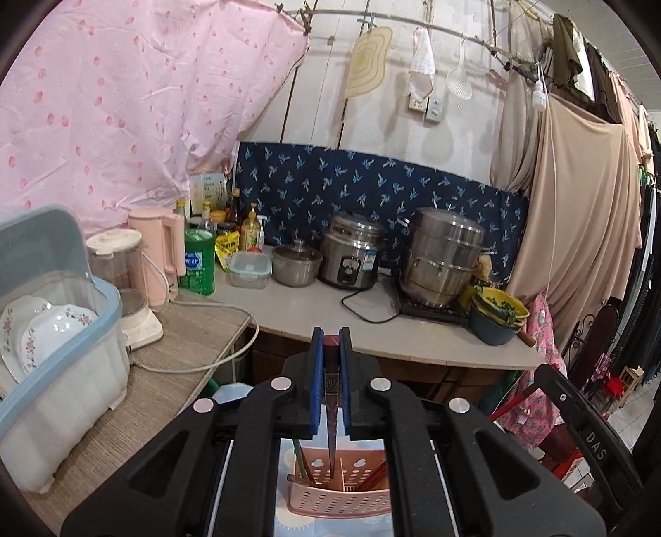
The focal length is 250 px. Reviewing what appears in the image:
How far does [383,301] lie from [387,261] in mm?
316

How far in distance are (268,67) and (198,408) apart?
1.249 meters

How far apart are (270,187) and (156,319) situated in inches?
32.97

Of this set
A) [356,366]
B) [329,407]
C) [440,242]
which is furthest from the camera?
[440,242]

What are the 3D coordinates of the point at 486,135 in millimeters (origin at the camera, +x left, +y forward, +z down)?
(-814, 1018, -694)

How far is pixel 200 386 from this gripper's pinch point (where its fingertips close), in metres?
0.402

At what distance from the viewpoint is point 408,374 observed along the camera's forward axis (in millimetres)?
793

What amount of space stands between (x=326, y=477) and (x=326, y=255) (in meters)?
0.751

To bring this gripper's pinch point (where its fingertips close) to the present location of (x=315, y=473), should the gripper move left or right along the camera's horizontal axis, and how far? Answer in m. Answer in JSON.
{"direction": "left", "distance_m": 0.022}

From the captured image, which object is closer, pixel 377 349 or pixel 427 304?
pixel 377 349

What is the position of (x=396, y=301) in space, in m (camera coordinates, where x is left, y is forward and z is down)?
(-0.253, 0.957, 0.129)

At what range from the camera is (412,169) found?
3.343ft

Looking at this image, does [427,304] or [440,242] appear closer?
[440,242]

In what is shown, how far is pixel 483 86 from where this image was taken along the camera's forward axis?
91.5cm

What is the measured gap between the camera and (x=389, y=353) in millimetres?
649

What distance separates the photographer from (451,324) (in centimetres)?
85.0

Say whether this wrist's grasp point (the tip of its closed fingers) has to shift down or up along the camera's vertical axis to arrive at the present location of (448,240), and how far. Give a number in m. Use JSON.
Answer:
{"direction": "up", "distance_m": 0.123}

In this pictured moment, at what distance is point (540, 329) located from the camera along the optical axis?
81.8 centimetres

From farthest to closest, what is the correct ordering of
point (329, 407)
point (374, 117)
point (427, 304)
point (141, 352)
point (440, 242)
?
point (374, 117), point (427, 304), point (440, 242), point (141, 352), point (329, 407)

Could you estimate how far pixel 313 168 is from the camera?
107.3 centimetres

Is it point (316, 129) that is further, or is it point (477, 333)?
point (316, 129)

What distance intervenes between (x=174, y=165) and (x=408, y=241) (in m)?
0.869

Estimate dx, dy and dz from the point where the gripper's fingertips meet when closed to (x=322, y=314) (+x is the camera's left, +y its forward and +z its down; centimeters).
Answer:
(2.8, 63.9, 10.8)

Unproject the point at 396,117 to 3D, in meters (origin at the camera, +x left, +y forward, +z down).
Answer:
(-0.315, 1.048, -0.728)

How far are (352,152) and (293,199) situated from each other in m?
0.350

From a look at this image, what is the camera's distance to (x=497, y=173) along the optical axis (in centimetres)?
104.2

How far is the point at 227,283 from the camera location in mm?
823
